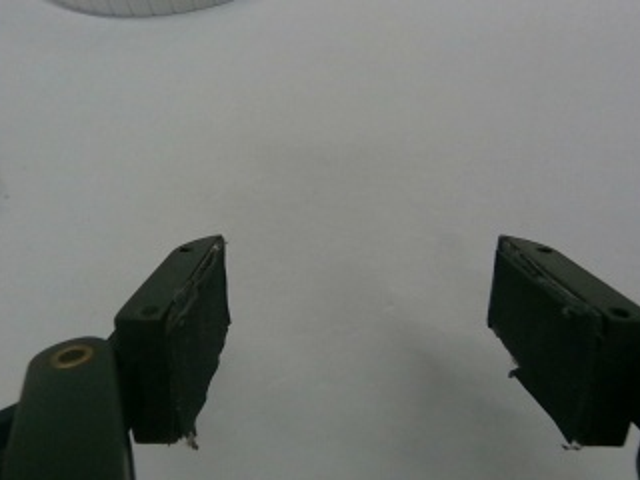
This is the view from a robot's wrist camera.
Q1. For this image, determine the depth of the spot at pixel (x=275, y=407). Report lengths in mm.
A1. Along the camera's viewing axis, the spot at pixel (x=275, y=407) is 121 millimetres out.

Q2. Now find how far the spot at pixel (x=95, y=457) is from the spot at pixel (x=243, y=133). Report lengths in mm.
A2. The real-world distance between the spot at pixel (x=243, y=133) and the spot at pixel (x=95, y=457) is approximately 141 millimetres.

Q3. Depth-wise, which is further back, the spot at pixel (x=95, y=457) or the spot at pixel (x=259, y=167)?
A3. Of the spot at pixel (x=95, y=457) and the spot at pixel (x=259, y=167), the more remote from the camera is the spot at pixel (x=259, y=167).

